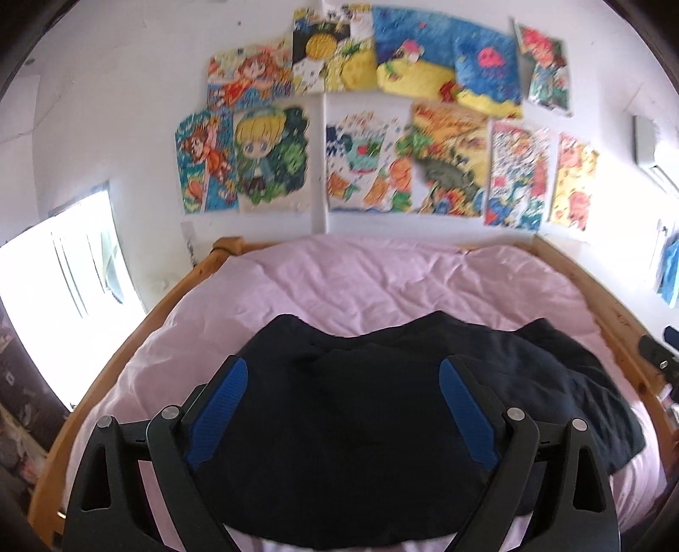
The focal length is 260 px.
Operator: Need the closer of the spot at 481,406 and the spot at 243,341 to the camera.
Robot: The spot at 481,406
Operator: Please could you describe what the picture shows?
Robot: A gripper with two blue-padded fingers is held over a dark piece of clothing spread out on a bed, with colourful pictures on the wall behind it.
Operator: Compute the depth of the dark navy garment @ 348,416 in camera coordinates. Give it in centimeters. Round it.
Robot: Roughly 20 cm
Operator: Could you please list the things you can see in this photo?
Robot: I can see a dark garment, a pink cover, a wooden frame, colourful pictures on the wall, a bright window and two gripper fingers.
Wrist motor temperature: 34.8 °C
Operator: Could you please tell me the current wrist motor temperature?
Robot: It is 34.8 °C.
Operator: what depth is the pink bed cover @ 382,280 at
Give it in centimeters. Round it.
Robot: Roughly 61 cm
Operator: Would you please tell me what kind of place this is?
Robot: It looks like a bedroom with white walls.
